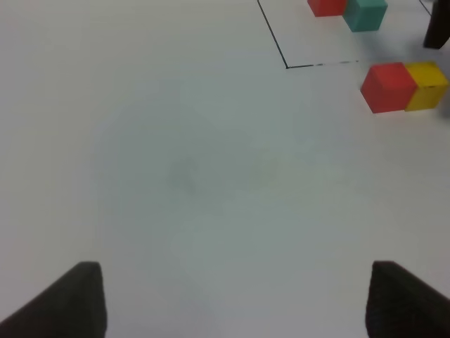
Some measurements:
Confirm or deny: the red block near [388, 88] is wider than 4 cm. True or false? true
